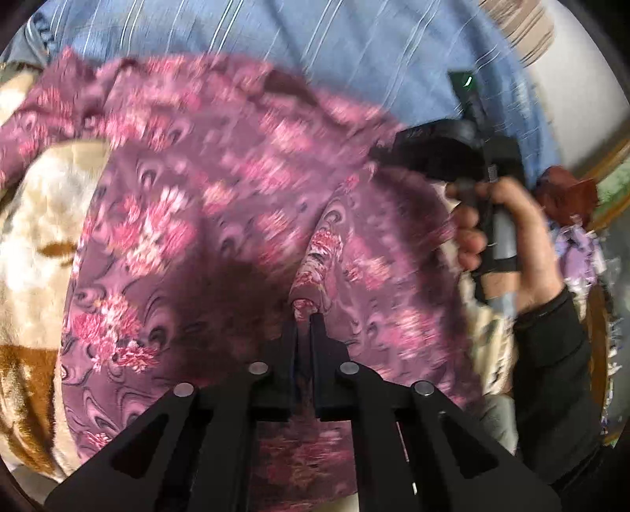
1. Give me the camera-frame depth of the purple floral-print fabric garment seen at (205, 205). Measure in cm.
18.7 cm.
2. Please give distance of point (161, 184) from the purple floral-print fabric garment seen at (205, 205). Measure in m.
0.045 m.
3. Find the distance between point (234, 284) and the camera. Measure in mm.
178 mm.
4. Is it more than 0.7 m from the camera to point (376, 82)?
No.
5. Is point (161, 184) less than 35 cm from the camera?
Yes.
